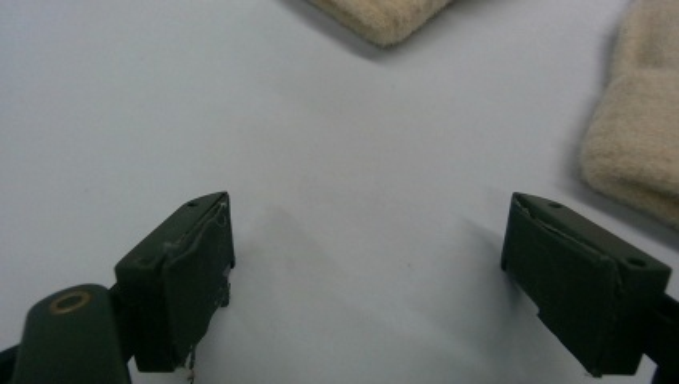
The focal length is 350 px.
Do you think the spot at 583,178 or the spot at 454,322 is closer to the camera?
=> The spot at 454,322
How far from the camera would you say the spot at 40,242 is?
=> 0.11 m
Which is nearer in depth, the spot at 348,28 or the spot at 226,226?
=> The spot at 226,226
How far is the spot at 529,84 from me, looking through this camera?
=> 0.14 m
